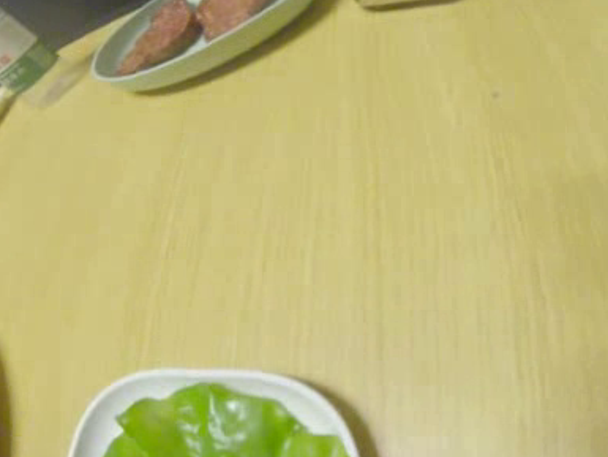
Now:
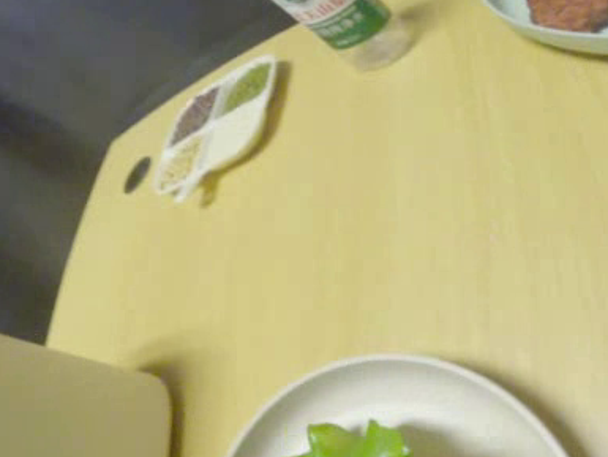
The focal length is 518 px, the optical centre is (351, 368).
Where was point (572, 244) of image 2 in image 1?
[40, 248]
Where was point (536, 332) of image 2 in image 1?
[3, 310]
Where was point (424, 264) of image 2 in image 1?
out of view
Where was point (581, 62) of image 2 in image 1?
[134, 97]
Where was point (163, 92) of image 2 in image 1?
out of view
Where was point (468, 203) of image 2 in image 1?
[15, 219]
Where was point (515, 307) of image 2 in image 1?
[2, 293]
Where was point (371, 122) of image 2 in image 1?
[12, 154]
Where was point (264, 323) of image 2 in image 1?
out of view
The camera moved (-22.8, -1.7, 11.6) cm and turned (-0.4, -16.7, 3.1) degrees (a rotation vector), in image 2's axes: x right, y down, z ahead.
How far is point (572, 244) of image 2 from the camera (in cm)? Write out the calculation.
Match in image 1: (40, 248)
Lens distortion: too large to triangulate
Estimated depth ~ 23.0 cm
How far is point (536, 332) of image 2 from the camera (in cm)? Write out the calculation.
Match in image 1: (3, 310)
Lens distortion: too large to triangulate
Estimated depth ~ 23.0 cm
